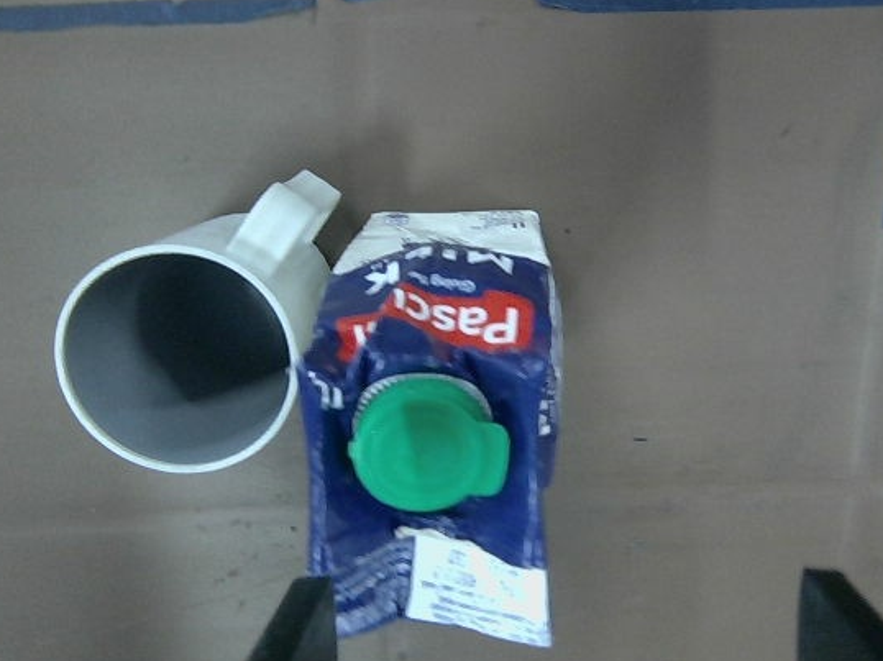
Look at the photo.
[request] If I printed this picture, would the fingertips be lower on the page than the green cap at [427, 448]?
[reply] yes
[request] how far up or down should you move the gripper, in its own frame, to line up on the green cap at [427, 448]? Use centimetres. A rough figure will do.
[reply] up 3
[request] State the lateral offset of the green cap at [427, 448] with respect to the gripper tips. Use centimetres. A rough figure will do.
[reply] left 3
